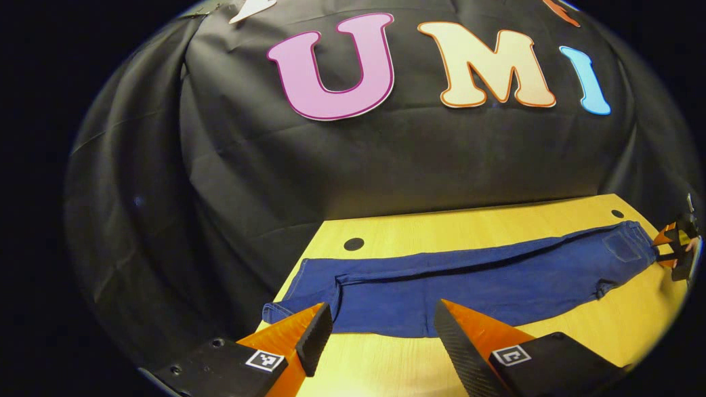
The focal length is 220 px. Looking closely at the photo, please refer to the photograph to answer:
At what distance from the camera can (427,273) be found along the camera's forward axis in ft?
1.177

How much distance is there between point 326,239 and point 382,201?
0.188m

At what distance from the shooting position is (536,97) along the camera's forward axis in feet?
1.010

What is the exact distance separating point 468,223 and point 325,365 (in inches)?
18.62

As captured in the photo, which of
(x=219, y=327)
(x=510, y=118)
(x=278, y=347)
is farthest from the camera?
(x=219, y=327)

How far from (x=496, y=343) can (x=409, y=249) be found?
0.395m

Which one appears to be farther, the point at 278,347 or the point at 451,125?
the point at 451,125

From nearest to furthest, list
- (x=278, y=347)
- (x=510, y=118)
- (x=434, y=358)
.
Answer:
(x=278, y=347) → (x=434, y=358) → (x=510, y=118)

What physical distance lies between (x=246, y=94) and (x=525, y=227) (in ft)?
2.622

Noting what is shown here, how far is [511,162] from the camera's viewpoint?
421mm

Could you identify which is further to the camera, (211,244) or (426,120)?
(211,244)

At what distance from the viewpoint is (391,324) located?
0.270 m

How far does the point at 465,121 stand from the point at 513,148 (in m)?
0.145

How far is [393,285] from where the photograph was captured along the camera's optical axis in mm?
355

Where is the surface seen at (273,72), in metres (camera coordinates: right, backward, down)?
(-0.204, -0.418, -0.348)

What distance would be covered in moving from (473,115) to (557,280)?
41.3 centimetres

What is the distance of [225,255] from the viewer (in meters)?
0.631

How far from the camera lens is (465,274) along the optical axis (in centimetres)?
32.4

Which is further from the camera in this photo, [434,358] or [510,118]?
[510,118]

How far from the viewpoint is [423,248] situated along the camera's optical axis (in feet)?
1.438

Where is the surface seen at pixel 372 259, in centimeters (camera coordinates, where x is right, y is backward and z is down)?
(3.9, -43.8, 14.6)

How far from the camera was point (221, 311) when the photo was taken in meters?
0.558

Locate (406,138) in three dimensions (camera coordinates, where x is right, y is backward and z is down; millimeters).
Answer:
(116, -458, -155)
